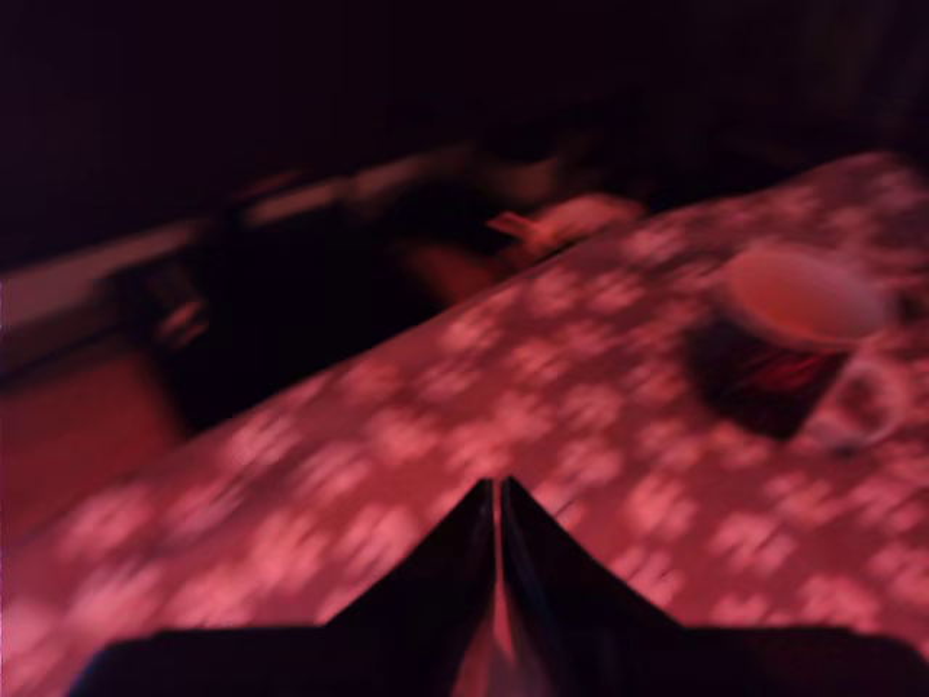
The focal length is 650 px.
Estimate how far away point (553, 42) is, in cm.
39.0
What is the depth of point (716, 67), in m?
0.502
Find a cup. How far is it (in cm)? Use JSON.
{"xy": [791, 330], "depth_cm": 31.5}
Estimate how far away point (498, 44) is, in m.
0.368
